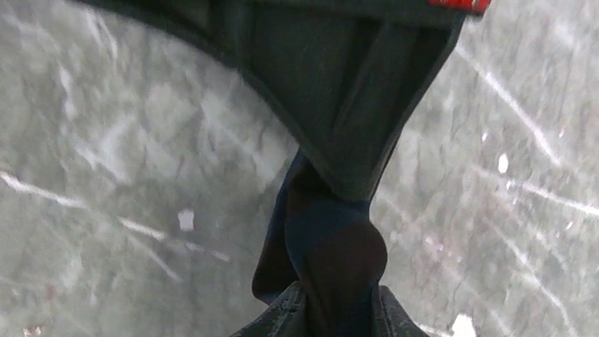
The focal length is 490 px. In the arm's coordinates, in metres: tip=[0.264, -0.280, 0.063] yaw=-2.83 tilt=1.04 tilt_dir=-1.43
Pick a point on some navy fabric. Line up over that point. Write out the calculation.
Navy fabric: at (324, 245)
Going straight down, the gripper lands at: (341, 294)
Offset right in the picture ~ -0.004 m
Offset up in the picture ~ 0.016 m
Picture right, in the arm's axes = (cos(yaw), sin(yaw)) = (cos(-2.83), sin(-2.83)) = (-0.952, -0.307)
Picture up, in the arm's axes = (-sin(yaw), cos(yaw)) = (0.307, -0.952)
Move = offset right * picture right + offset up * picture up = -0.004 * (-0.952, -0.307) + 0.016 * (0.307, -0.952) = (0.009, -0.014) m
Goal = tip + move = (0.264, -0.280) + (0.009, -0.014) = (0.273, -0.294) m
Distance to move = sqrt(0.009**2 + (-0.014)**2) = 0.017 m
Lined up to begin with (within 0.02 m)? 0.017 < 0.02, so yes
